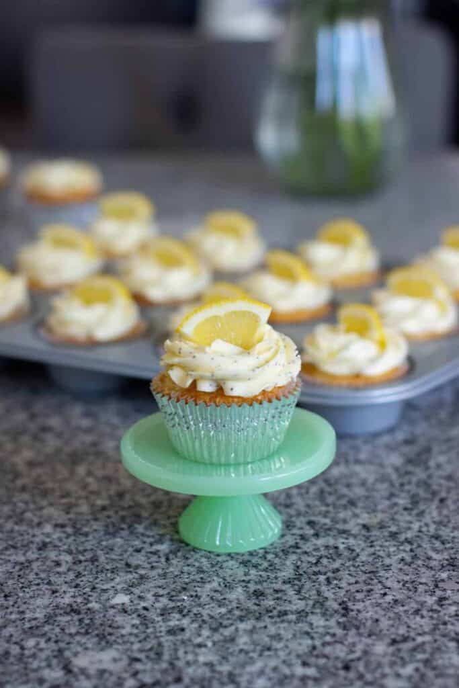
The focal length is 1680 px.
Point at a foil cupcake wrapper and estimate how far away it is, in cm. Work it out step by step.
Location: (226, 428)
Edges: (167, 430), (288, 424)
Apparent span = sqrt((288 - 167)^2 + (430 - 424)^2) = 121 px
True span ≈ 5.7 cm
Distance = focal length * true span / apparent span = 1680 * 5.7 / 121 = 79.1 cm
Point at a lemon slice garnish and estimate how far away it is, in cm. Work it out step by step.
Location: (226, 322)
Edges: (177, 328), (268, 317)
Apparent span = sqrt((268 - 177)^2 + (328 - 317)^2) = 92 px
True span ≈ 4.4 cm
Distance = focal length * true span / apparent span = 1680 * 4.4 / 92 = 80.3 cm
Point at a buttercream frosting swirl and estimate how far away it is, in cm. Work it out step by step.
Location: (234, 363)
Edges: (164, 365), (300, 363)
Apparent span = sqrt((300 - 164)^2 + (365 - 363)^2) = 136 px
True span ≈ 6.4 cm
Distance = focal length * true span / apparent span = 1680 * 6.4 / 136 = 79.1 cm
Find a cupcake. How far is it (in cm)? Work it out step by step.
Location: (227, 383)
Edges: (219, 463), (238, 299)
Apparent span = sqrt((238 - 219)^2 + (463 - 299)^2) = 165 px
True span ≈ 7.7 cm
Distance = focal length * true span / apparent span = 1680 * 7.7 / 165 = 78.4 cm
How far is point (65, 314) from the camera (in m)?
1.04
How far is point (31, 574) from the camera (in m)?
0.79
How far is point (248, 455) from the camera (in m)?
0.79
